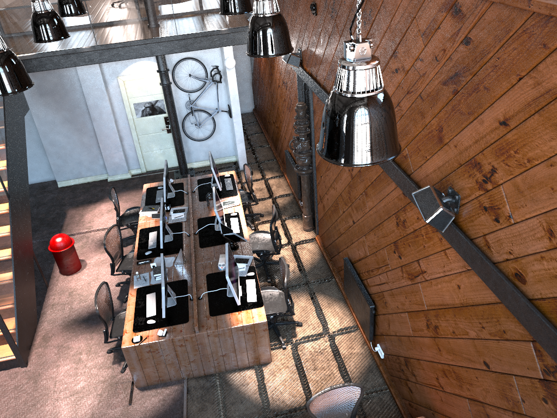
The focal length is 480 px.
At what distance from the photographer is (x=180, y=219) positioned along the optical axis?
26.1ft

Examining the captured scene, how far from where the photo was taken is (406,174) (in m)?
4.22

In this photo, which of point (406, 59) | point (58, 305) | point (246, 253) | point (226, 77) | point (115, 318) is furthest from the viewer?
point (226, 77)

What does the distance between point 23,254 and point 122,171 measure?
4.13m

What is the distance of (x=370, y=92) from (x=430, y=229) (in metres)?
2.01

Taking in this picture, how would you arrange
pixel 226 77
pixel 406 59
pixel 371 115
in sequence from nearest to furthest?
pixel 371 115
pixel 406 59
pixel 226 77

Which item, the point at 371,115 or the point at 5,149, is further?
the point at 5,149

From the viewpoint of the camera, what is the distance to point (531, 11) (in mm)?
2391

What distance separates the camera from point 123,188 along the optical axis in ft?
34.9

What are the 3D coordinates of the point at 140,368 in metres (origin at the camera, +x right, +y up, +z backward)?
(-1.68, -1.94, -5.89)

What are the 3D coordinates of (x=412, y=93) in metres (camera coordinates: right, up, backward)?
(1.08, 0.93, -3.89)

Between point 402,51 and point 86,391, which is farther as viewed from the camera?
point 86,391

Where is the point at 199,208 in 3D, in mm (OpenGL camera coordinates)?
(-1337, 5, -8204)

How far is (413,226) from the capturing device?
171 inches

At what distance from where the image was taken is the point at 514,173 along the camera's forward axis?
2.79m

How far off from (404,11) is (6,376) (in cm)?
648

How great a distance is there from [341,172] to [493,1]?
3.67 metres

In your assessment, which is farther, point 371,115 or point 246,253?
point 246,253

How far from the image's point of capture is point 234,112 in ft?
33.5

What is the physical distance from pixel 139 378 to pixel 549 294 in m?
4.89

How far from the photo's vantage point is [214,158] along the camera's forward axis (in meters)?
11.3

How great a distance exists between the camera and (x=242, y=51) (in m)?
13.1

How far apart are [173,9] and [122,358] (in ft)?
18.7
